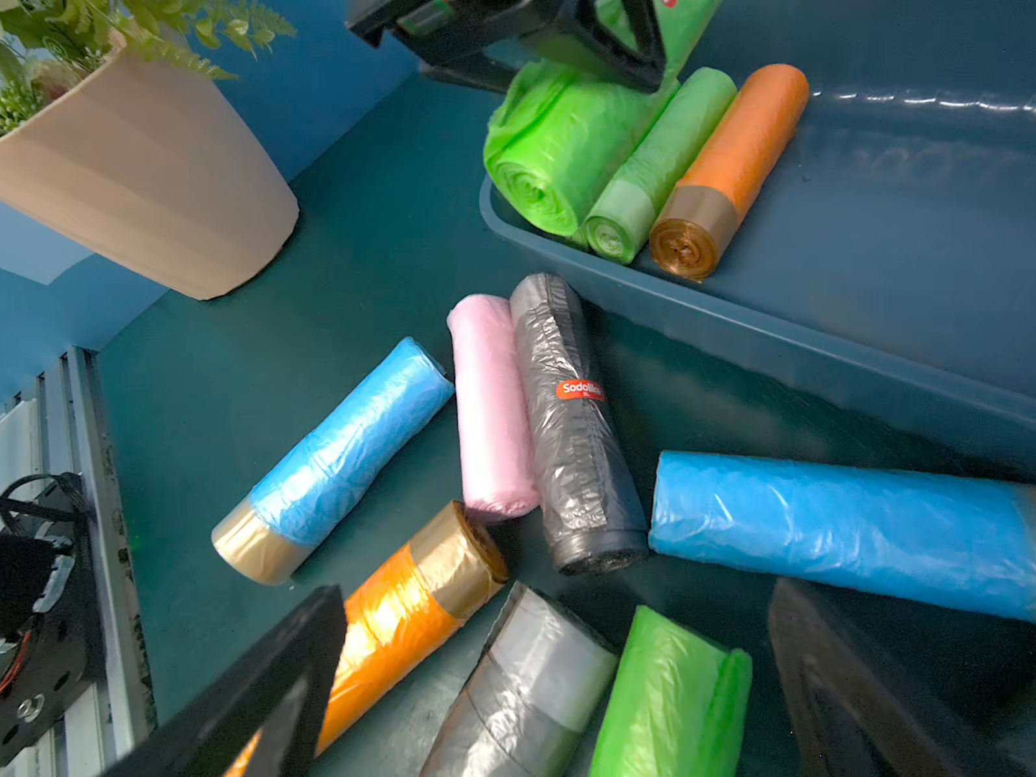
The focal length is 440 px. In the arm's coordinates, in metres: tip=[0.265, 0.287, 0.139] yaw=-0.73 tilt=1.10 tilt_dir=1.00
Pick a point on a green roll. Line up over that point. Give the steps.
Green roll: at (675, 716)
Going straight down, the gripper lands at: (625, 657)
Offset right in the image ~ 0.016 m
Offset up in the image ~ -0.016 m
Image right, in the arm's axes = (cos(yaw), sin(yaw)) = (cos(-0.73), sin(-0.73)) = (0.745, -0.667)
Image up, in the arm's axes = (-sin(yaw), cos(yaw)) = (0.667, 0.745)
Move = offset right * image right + offset up * image up = 0.016 * (0.745, -0.667) + (-0.016) * (0.667, 0.745) = (0.001, -0.023) m
New position = tip + move = (0.265, 0.287) + (0.001, -0.023) = (0.266, 0.264) m
Length of the move = sqrt(0.001**2 + (-0.023)**2) = 0.023 m
Already lined up (within 0.02 m)? 0.023 >= 0.02, so no
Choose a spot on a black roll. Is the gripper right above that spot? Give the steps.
Black roll: at (588, 497)
Going straight down, the gripper lands at: (625, 657)
Offset right in the image ~ -0.008 m
Offset up in the image ~ 0.056 m
Image right, in the arm's axes = (cos(yaw), sin(yaw)) = (cos(-0.73), sin(-0.73)) = (0.745, -0.667)
Image up, in the arm's axes = (-sin(yaw), cos(yaw)) = (0.667, 0.745)
Move = offset right * image right + offset up * image up = -0.008 * (0.745, -0.667) + 0.056 * (0.667, 0.745) = (0.031, 0.047) m
New position = tip + move = (0.265, 0.287) + (0.031, 0.047) = (0.296, 0.334) m
Length of the move = sqrt(0.031**2 + 0.047**2) = 0.056 m
Lined up (within 0.02 m)? 0.056 >= 0.02, so no
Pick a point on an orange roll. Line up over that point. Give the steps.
Orange roll: at (714, 195)
Going straight down, the gripper lands at: (625, 657)
Offset right in the image ~ 0.077 m
Offset up in the image ~ 0.208 m
Image right, in the arm's axes = (cos(yaw), sin(yaw)) = (cos(-0.73), sin(-0.73)) = (0.745, -0.667)
Image up, in the arm's axes = (-sin(yaw), cos(yaw)) = (0.667, 0.745)
Move = offset right * image right + offset up * image up = 0.077 * (0.745, -0.667) + 0.208 * (0.667, 0.745) = (0.196, 0.104) m
New position = tip + move = (0.265, 0.287) + (0.196, 0.104) = (0.461, 0.391) m
Length of the move = sqrt(0.196**2 + 0.104**2) = 0.222 m
Already lined up (within 0.02 m)? 0.222 >= 0.02, so no
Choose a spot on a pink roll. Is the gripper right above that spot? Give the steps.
Pink roll: at (494, 427)
Going straight down, the gripper lands at: (625, 657)
Offset right in the image ~ -0.060 m
Offset up in the image ~ 0.100 m
Image right, in the arm's axes = (cos(yaw), sin(yaw)) = (cos(-0.73), sin(-0.73)) = (0.745, -0.667)
Image up, in the arm's axes = (-sin(yaw), cos(yaw)) = (0.667, 0.745)
Move = offset right * image right + offset up * image up = -0.060 * (0.745, -0.667) + 0.100 * (0.667, 0.745) = (0.022, 0.115) m
New position = tip + move = (0.265, 0.287) + (0.022, 0.115) = (0.287, 0.402) m
Length of the move = sqrt(0.022**2 + 0.115**2) = 0.117 m
Lined up (within 0.02 m)? 0.117 >= 0.02, so no
